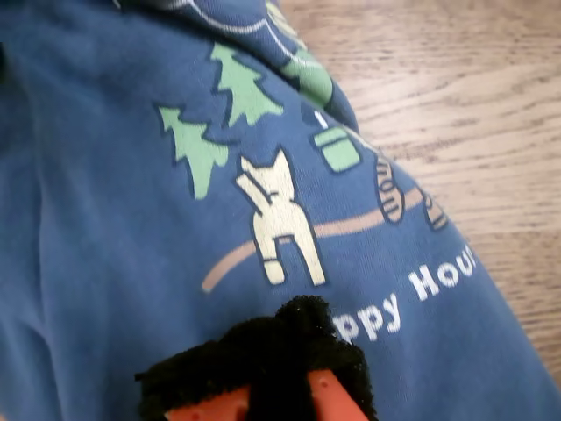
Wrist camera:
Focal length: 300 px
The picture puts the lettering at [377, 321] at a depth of 9.5 centimetres.
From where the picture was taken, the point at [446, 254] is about 9.8 centimetres away.
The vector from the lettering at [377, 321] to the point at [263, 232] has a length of 4.6 centimetres.
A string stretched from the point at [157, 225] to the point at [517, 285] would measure 14.4 centimetres.
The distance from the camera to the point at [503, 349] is 9.4 centimetres.
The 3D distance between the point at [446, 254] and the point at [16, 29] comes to 17.8 centimetres.
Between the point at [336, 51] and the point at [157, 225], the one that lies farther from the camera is the point at [336, 51].
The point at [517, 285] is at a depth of 12.0 centimetres.
